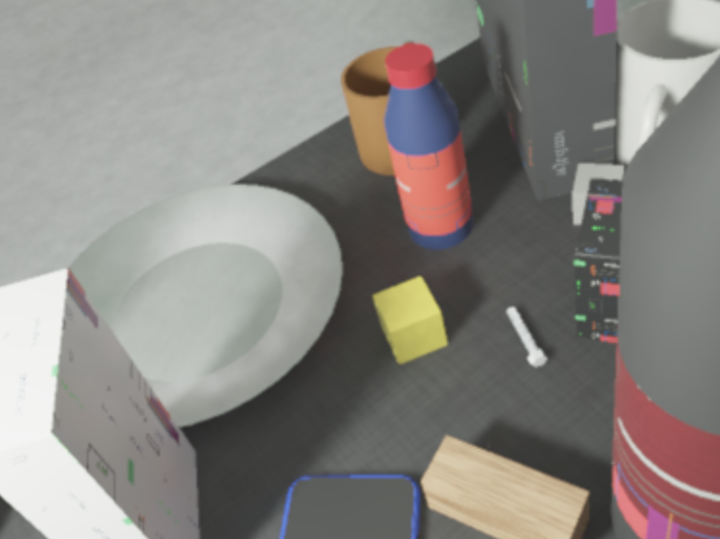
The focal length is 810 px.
Question: What's the camera depth reading for the block at pixel <507, 501> (centimeters)? Use a full sentence.
Answer: The camera sees the block at pixel <507, 501> at a depth of 41.6 cm.

Question: Estimate the distance between the camera and pixel <231, 351>. I need it in centimeters. Use a full sentence.
Answer: Pixel <231, 351> lies at roughly 55.5 cm from the camera.

Question: camera distance: the bottle at pixel <426, 151> less than pixel <149, 534>? Reply YES or NO.
Answer: NO

Question: Give me the range from the camera to pixel <703, 491>. I need it in centimeters. Use a full sentence.
Answer: Pixel <703, 491> is at a depth of 31.5 cm.

